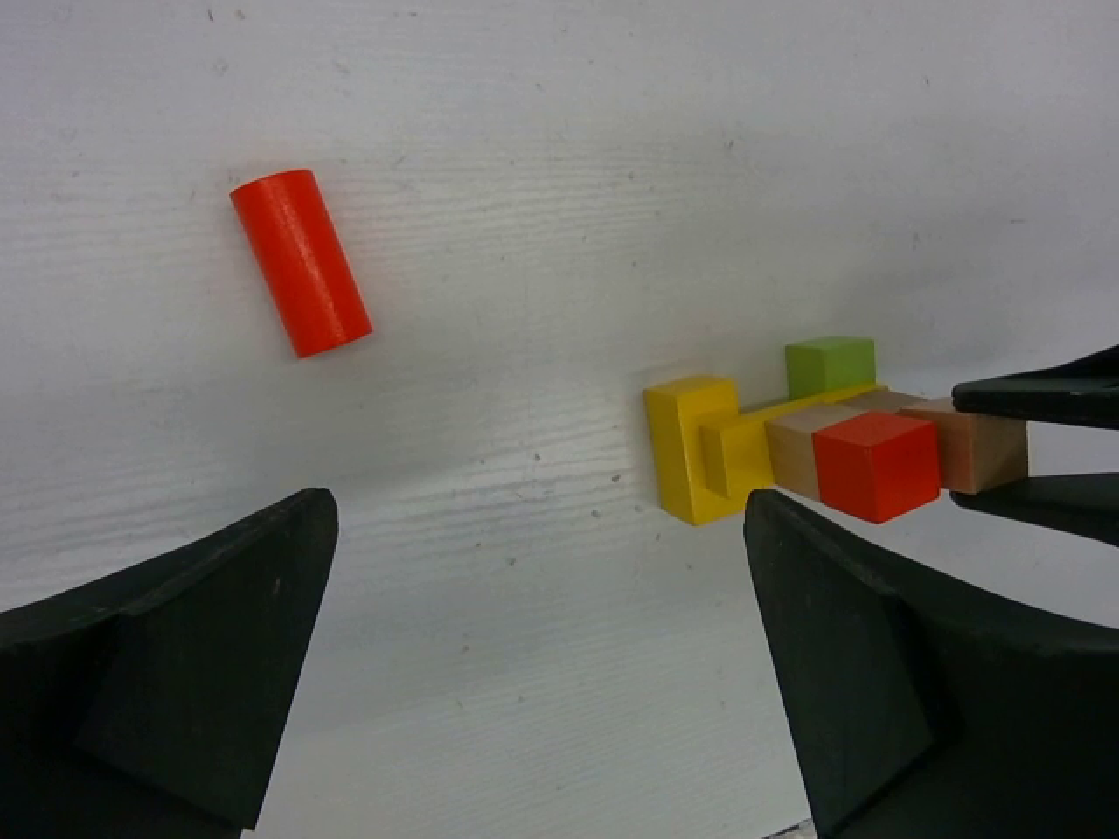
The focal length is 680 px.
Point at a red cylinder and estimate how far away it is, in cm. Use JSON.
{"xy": [282, 208], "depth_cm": 19.1}
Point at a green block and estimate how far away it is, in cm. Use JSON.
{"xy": [833, 362], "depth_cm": 26.3}
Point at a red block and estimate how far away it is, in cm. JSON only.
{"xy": [876, 458], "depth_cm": 19.9}
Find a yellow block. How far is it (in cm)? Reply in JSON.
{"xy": [689, 401], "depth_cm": 24.2}
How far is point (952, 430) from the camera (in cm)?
21.0
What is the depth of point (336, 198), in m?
0.214
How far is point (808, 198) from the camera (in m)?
0.281
